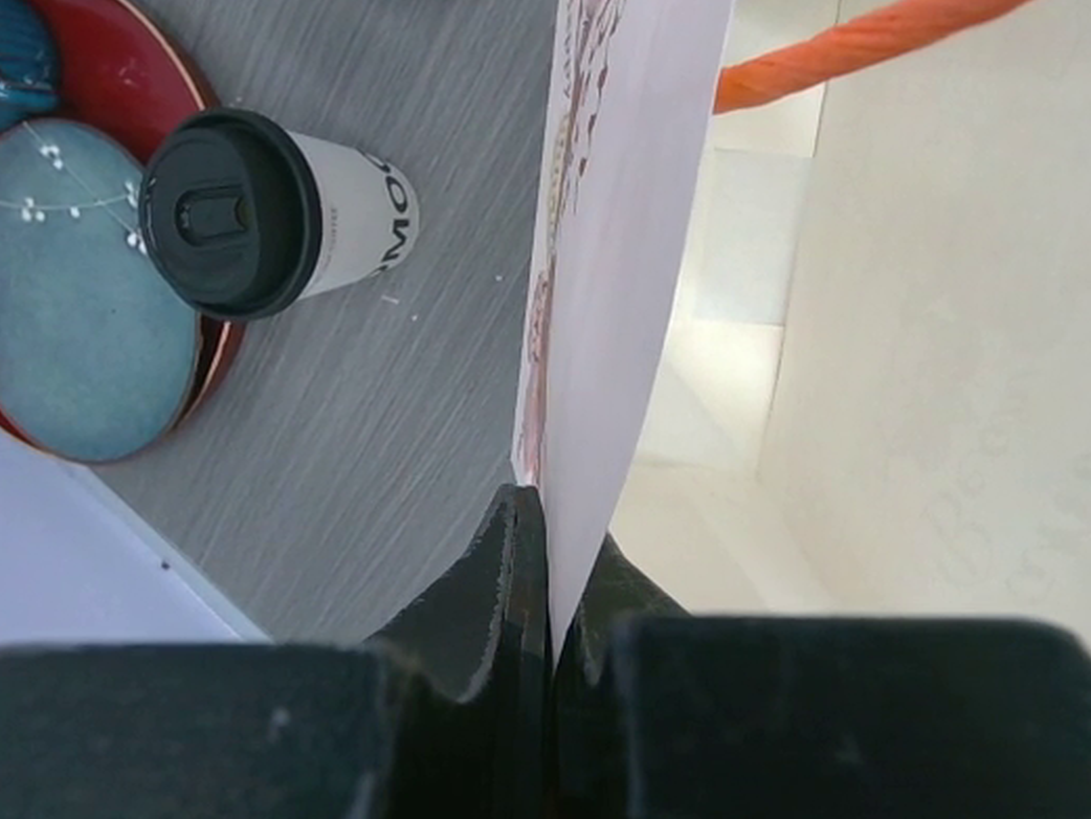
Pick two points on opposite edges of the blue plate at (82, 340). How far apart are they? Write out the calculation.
Physical span: about 20.5 cm
Edge pixels: (7, 135), (129, 453)
Span in the image = sqrt((129 - 7)^2 + (453 - 135)^2) = 341 px
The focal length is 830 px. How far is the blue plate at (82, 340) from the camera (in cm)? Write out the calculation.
Depth = focal length * physical span / span in the image = 830 * 20.5 / 341 = 49.9 cm
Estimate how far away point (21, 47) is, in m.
0.468
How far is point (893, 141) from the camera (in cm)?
34.7
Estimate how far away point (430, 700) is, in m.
0.041
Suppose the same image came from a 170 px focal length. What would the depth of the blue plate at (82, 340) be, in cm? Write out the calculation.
Depth = focal length * physical span / span in the image = 170 * 20.5 / 341 = 10.2 cm
